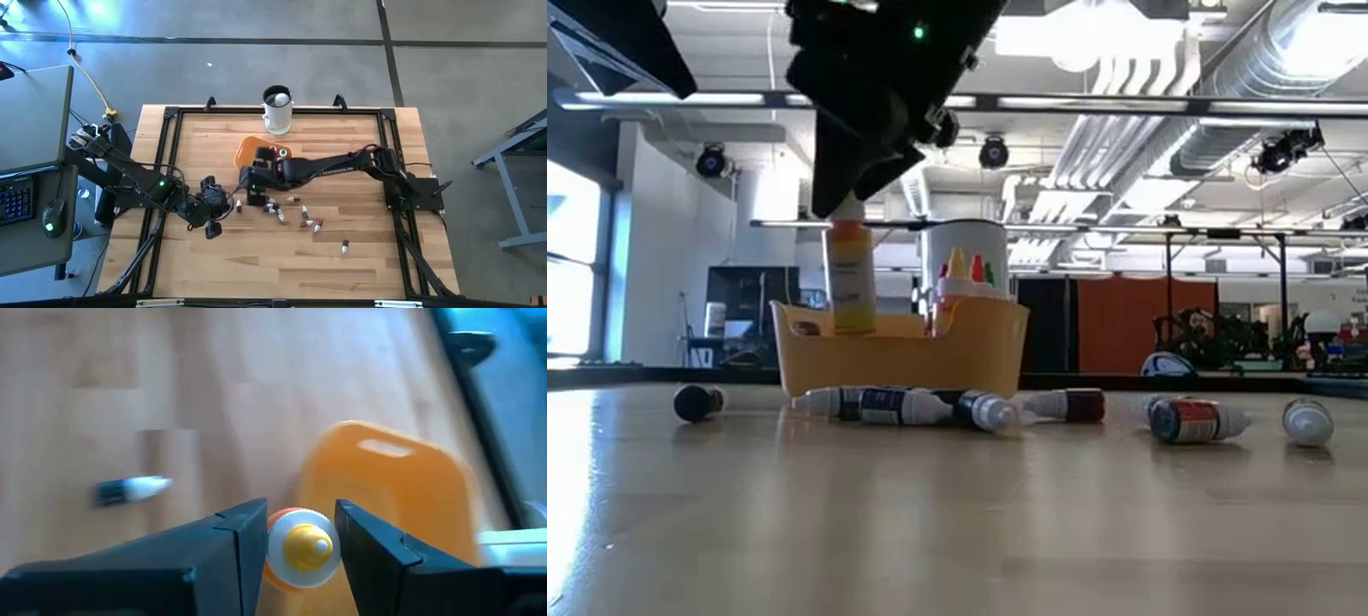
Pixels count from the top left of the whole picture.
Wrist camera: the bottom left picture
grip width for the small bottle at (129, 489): 1.9 cm.
